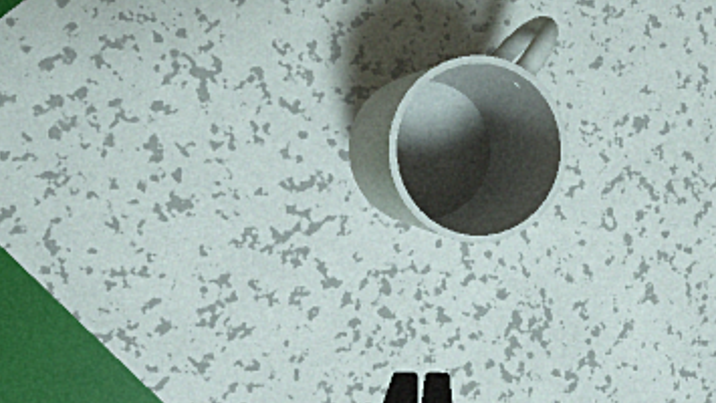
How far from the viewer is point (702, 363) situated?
46.9cm

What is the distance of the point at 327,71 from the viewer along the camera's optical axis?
0.425 m

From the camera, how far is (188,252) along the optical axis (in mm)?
419

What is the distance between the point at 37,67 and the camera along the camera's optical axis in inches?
15.89

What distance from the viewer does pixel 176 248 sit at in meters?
0.418

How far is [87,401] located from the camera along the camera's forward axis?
0.417 metres

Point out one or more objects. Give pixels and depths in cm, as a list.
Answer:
- mug [466, 142]: 43.5 cm

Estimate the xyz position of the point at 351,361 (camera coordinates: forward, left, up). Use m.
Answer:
(0.435, 0.002, -0.079)

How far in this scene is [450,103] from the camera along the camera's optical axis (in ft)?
1.418

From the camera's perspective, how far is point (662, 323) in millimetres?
464
